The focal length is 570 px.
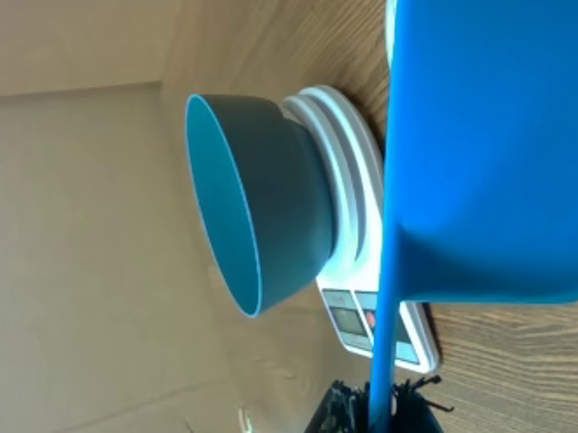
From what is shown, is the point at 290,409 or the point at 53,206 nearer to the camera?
the point at 290,409

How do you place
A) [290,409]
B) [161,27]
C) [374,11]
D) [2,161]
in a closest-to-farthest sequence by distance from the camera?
[374,11], [290,409], [161,27], [2,161]

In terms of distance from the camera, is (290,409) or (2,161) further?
(2,161)

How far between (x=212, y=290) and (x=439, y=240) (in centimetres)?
113.7

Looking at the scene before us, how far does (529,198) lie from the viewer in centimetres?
7.6

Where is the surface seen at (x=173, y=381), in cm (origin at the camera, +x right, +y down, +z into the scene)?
(-22.1, 32.8, 118.6)

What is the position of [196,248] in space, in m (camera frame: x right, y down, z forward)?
(-0.181, 0.066, 1.209)

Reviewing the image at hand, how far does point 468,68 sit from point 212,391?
1.214 meters

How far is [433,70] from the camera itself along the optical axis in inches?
3.00

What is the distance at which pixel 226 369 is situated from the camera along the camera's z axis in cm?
122.4

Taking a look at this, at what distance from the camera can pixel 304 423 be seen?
77.4 cm

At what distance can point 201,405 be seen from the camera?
1.204 meters

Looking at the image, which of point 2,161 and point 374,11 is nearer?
point 374,11

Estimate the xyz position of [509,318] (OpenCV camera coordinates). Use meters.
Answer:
(0.123, 0.057, 0.301)

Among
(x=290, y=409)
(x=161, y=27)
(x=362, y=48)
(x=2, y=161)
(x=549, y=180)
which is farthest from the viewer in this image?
(x=2, y=161)

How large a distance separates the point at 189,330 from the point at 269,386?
331 mm

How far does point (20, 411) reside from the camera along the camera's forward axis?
108.6 centimetres

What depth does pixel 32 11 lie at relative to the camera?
2.444 ft

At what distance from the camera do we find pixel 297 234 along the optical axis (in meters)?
0.369

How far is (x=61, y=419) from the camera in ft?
3.645

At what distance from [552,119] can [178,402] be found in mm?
1205

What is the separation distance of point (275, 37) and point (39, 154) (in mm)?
701

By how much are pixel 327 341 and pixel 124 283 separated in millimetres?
657
